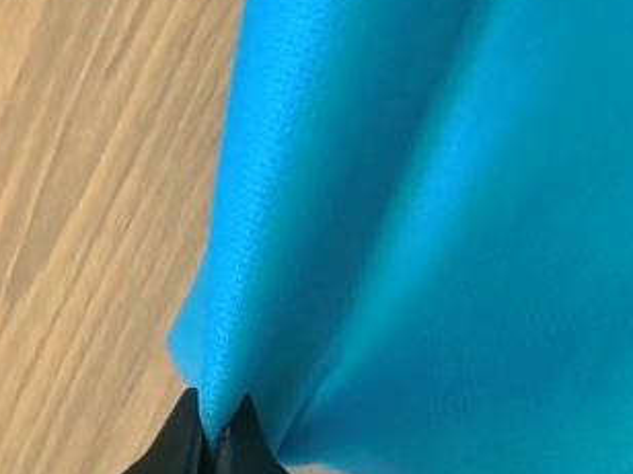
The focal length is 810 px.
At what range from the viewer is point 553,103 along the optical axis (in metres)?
0.165

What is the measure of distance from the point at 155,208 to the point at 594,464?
12.3 centimetres

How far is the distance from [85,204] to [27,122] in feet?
0.102

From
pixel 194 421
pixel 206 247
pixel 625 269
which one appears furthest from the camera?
pixel 206 247

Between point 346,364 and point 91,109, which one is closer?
point 346,364

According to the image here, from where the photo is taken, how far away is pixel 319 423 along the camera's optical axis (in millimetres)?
172

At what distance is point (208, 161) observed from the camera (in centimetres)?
20.6

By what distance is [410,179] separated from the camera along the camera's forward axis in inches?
6.54

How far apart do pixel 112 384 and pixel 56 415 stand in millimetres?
23

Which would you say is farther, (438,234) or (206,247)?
(206,247)

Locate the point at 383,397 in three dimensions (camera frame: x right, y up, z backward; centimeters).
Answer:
(1.4, -3.4, -17.1)

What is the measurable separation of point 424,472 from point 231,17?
0.390 ft

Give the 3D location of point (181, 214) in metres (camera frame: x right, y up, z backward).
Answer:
(-0.035, 0.006, -0.209)

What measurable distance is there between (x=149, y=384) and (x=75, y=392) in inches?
1.01

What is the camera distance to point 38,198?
8.94 inches

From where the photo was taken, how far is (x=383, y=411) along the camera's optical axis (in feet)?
0.562

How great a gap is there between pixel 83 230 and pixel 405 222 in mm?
99

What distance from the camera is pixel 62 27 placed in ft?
0.734

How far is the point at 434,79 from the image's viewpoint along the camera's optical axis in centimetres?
16.3

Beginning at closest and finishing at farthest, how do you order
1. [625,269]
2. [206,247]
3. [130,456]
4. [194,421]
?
1. [194,421]
2. [625,269]
3. [206,247]
4. [130,456]

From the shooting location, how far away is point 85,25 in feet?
0.724

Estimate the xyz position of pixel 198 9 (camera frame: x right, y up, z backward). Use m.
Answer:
(-0.030, 0.058, -0.208)
